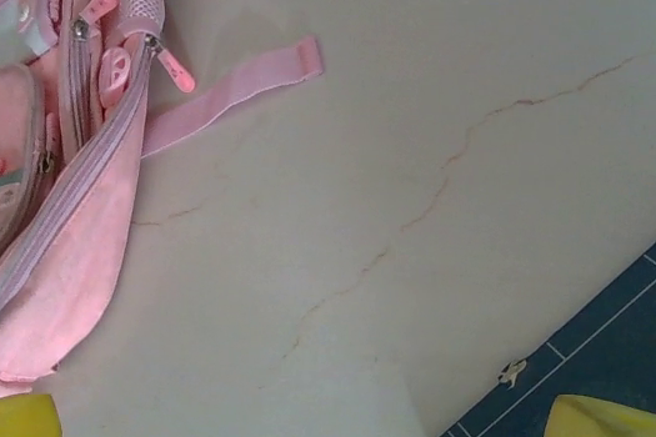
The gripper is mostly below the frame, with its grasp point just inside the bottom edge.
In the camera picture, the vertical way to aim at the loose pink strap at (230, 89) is up.
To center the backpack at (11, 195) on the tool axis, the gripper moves 7.1 inches left and 1.4 inches down.
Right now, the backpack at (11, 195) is 11.2 inches from the gripper tips.
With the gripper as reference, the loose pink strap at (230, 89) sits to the left.
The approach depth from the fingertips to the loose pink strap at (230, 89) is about 9.8 inches.
